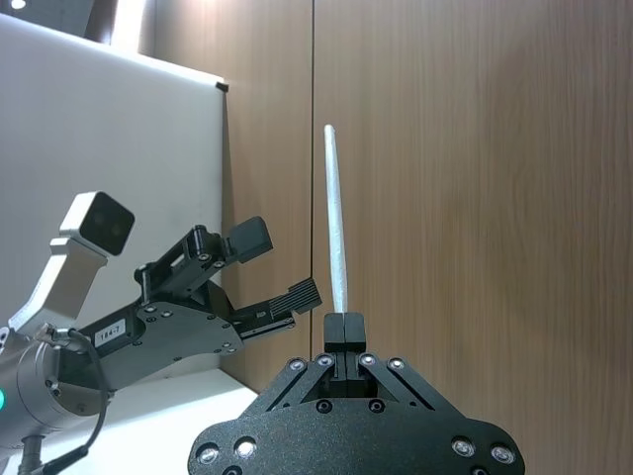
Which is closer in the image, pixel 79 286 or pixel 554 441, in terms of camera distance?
pixel 79 286

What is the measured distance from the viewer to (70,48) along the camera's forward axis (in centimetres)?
68.4

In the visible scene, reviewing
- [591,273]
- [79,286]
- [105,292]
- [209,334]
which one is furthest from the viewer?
[105,292]

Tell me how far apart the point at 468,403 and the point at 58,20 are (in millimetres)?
2713

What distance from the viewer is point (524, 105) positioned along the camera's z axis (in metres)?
0.36

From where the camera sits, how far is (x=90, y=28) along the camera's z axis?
2044mm

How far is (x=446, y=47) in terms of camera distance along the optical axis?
42.6 cm

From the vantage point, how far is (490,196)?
38.6cm

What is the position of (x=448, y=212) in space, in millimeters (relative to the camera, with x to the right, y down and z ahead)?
(142, -28, 424)

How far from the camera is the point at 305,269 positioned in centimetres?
63.9

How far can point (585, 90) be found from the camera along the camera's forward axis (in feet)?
1.04

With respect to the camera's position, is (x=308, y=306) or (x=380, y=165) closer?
(x=308, y=306)

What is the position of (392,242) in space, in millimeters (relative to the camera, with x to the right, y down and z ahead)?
(93, 7, 489)

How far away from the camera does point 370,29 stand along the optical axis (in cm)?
51.8

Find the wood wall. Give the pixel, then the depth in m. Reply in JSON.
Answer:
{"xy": [464, 149], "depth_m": 0.409}

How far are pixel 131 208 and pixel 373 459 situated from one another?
76.8 cm

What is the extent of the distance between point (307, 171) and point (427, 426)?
1.798 ft

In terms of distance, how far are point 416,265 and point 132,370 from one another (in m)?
0.32

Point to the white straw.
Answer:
(337, 223)
